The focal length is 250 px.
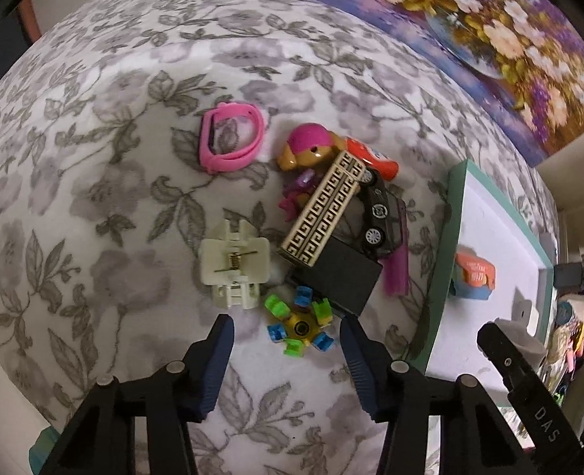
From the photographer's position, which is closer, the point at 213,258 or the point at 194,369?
the point at 194,369

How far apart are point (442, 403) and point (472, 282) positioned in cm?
16.8

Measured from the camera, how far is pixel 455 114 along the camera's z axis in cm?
26.8

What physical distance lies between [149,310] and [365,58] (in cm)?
33.6

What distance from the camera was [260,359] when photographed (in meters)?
0.153

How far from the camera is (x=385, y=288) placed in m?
0.184

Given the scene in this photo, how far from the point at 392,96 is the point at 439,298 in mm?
224

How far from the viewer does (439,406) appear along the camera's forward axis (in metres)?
0.058

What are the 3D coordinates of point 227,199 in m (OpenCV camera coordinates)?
(-0.046, -0.028, 0.172)

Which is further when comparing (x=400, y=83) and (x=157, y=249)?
(x=400, y=83)

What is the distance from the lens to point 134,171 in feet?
0.524

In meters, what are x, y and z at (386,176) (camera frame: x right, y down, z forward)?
(0.079, -0.052, 0.192)

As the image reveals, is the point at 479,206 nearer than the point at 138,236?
No

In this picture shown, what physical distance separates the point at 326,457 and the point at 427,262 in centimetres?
19.3

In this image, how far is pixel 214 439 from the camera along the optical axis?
12.9 centimetres

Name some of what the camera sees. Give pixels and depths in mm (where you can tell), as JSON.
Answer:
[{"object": "cream key-patterned bar", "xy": [319, 213], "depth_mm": 140}, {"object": "black toy car", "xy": [382, 217], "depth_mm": 160}, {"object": "spiky green-and-blue spinner toy", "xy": [300, 321], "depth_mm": 143}, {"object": "black block", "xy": [342, 274], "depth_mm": 148}, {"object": "pink watch band", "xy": [231, 137]}]

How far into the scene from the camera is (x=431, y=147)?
0.755 feet

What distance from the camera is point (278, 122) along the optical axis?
0.195 m
